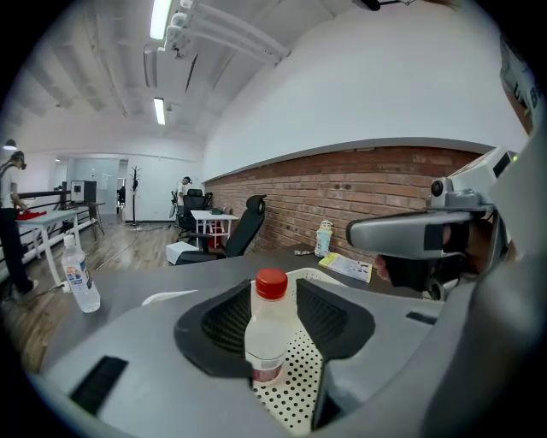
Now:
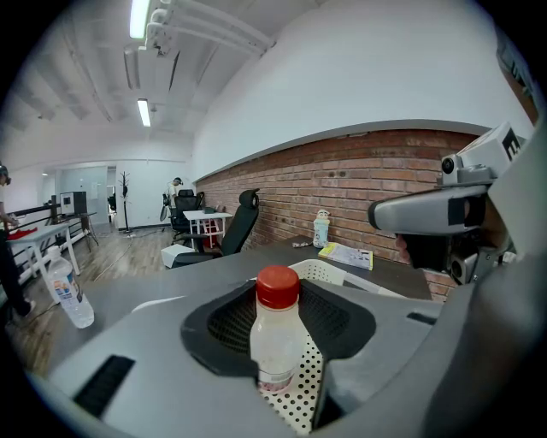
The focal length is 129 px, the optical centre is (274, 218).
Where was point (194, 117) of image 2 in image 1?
[208, 119]
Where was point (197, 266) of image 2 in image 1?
[201, 265]
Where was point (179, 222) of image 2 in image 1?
[186, 221]
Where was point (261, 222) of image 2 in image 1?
[266, 228]
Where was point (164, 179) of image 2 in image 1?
[174, 177]
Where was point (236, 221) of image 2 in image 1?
[241, 224]
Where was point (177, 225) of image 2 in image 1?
[183, 223]
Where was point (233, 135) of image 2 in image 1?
[245, 141]
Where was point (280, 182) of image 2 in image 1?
[287, 190]
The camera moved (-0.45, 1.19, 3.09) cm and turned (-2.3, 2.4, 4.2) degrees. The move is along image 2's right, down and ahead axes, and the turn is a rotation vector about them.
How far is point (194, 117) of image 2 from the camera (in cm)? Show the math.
In image 1: (208, 119)
Lens distortion: too large to triangulate
Estimated depth ≈ 264.1 cm
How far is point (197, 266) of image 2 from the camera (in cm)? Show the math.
In image 1: (201, 265)
Lens distortion: too large to triangulate
Estimated depth ≈ 47.7 cm
